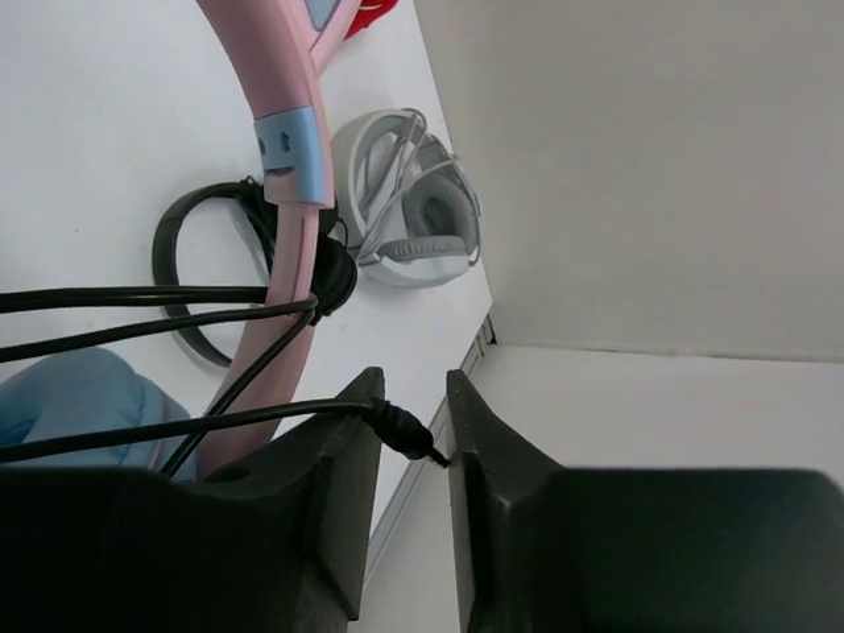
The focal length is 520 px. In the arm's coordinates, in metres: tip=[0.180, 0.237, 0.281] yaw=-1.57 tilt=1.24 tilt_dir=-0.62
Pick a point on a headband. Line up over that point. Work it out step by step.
Headband: at (284, 92)
Spot straight below the gripper: (3, 346)
Offset right in the picture ≈ -0.045 m (as if seen from straight overhead; perspective puts the point's pixel right of the landing spot)
Offset up in the picture ≈ 0.067 m
Picture right, in the arm's axes = (cos(yaw), sin(yaw)) = (cos(-1.57), sin(-1.57)) = (0.001, -1.000)
Picture up, in the arm's axes = (-sin(yaw), cos(yaw)) = (1.000, 0.001)
Move = offset right * picture right + offset up * picture up = -0.045 * (0.001, -1.000) + 0.067 * (1.000, 0.001) = (0.067, 0.045) m
Goal = tip + move = (0.180, 0.237) + (0.067, 0.045) = (0.247, 0.282) m
Distance to move = sqrt(0.067^2 + 0.045^2) = 0.081 m
Lined up to begin with (within 0.02 m)? 0.081 >= 0.02, so no
